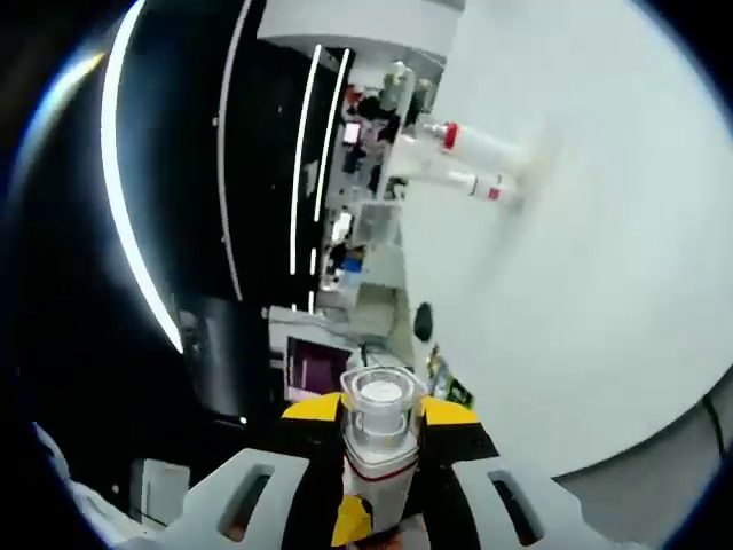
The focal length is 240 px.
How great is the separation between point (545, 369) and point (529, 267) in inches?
5.08

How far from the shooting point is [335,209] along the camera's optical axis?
14.882 feet

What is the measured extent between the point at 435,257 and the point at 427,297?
108 mm

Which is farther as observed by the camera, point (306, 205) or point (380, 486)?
point (306, 205)

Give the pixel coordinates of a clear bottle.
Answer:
[378,430]

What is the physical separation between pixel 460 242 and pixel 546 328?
29.4 centimetres

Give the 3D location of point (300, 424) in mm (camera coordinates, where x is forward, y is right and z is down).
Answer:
(75, -30, 50)

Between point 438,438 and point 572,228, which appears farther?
point 572,228

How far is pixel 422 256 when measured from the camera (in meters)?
0.74

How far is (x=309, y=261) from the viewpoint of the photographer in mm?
4966

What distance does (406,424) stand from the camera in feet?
0.30

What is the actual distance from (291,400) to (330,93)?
4.85m

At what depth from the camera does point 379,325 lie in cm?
377.3

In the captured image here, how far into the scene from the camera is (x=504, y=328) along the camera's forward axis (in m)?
0.30

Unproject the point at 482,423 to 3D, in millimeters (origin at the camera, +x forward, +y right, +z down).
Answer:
(288, 145, 197)

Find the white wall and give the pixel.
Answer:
(596, 229)

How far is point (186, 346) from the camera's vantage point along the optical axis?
62.4cm

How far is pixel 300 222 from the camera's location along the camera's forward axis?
4.58 meters

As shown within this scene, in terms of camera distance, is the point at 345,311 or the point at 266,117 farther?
the point at 345,311
